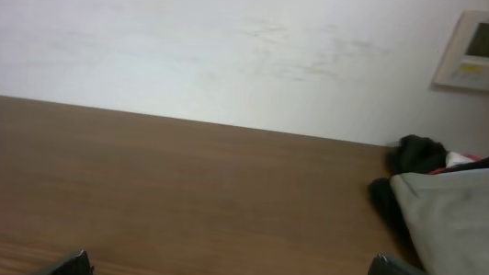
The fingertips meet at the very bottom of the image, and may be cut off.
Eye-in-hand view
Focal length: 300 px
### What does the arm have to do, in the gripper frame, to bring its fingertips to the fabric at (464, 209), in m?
It's 0.296 meters right, 0.143 meters down and 0.244 meters forward in the gripper's frame.

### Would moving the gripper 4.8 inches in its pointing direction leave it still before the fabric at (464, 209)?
yes

